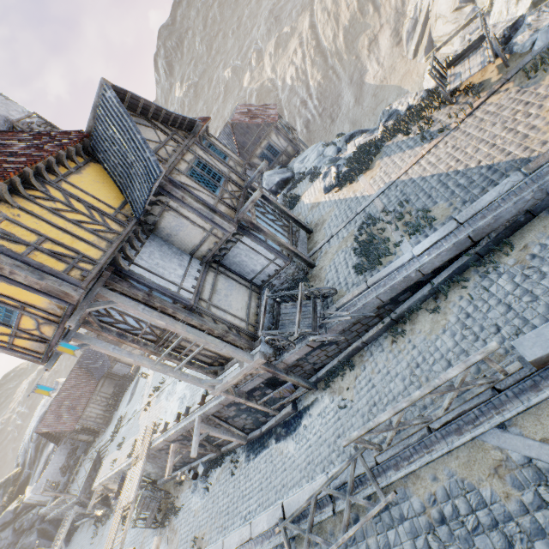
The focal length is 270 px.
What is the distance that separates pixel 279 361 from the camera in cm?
1078

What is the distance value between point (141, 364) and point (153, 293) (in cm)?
313

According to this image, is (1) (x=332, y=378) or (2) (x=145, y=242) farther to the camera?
(1) (x=332, y=378)

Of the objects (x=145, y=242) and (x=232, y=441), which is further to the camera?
(x=232, y=441)

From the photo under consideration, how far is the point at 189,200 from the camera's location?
9.66 metres

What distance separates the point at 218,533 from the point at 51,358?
11963 mm

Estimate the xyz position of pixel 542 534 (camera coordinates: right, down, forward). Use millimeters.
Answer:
(3769, 3660, 3859)

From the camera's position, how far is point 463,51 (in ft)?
31.7

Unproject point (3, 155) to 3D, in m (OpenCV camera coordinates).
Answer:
(-8.38, -3.67, 8.48)

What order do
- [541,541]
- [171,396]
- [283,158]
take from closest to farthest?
[541,541] → [171,396] → [283,158]

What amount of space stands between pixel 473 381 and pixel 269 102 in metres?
61.6

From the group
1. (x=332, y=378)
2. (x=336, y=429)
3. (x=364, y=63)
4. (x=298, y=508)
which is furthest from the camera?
(x=364, y=63)

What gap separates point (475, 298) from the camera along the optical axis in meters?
7.34

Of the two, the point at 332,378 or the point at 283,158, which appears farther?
the point at 283,158

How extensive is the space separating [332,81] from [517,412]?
2009 inches

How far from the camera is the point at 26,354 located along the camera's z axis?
8.41 m

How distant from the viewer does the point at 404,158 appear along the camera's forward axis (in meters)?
11.0

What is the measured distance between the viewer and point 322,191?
15438mm

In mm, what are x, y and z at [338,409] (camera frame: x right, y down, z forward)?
(2399, 5072, 10305)

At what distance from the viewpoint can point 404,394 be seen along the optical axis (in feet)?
26.8

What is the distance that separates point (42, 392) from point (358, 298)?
1001 centimetres

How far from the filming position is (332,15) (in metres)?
44.6

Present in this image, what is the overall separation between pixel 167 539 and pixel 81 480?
55.9ft
